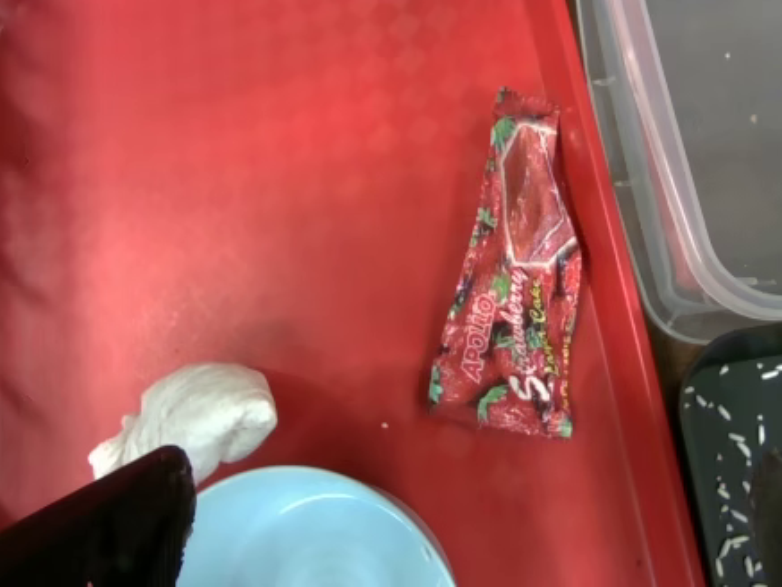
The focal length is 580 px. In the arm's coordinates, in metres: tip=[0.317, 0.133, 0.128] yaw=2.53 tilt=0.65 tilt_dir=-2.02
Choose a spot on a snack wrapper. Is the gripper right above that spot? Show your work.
Snack wrapper: at (498, 383)
Going straight down, the gripper lands at: (511, 427)
Gap right in the image ~ -0.005 m
Gap up in the image ~ 0.016 m
Image right, in the arm's axes = (cos(yaw), sin(yaw)) = (cos(2.53), sin(2.53)) = (-0.819, 0.574)
Image up, in the arm's axes = (-sin(yaw), cos(yaw)) = (-0.574, -0.819)
Move = gap right * image right + gap up * image up = -0.005 * (-0.819, 0.574) + 0.016 * (-0.574, -0.819) = (-0.005, -0.016) m
New position = tip + move = (0.317, 0.133) + (-0.005, -0.016) = (0.312, 0.117) m
Distance to move = sqrt((-0.005)**2 + (-0.016)**2) = 0.017 m
Lined up (within 0.02 m)? 0.017 < 0.02, so yes
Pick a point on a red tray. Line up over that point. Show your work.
Red tray: at (219, 95)
Going straight down, the gripper lands at: (511, 427)
Gap right in the image ~ -0.137 m
Gap up in the image ~ 0.148 m
Image right, in the arm's axes = (cos(yaw), sin(yaw)) = (cos(2.53), sin(2.53)) = (-0.819, 0.574)
Image up, in the arm's axes = (-sin(yaw), cos(yaw)) = (-0.574, -0.819)
Move = gap right * image right + gap up * image up = -0.137 * (-0.819, 0.574) + 0.148 * (-0.574, -0.819) = (0.027, -0.200) m
New position = tip + move = (0.317, 0.133) + (0.027, -0.200) = (0.344, -0.067) m
Distance to move = sqrt(0.027**2 + (-0.200)**2) = 0.202 m
Already lined up (within 0.02 m)? 0.202 >= 0.02, so no
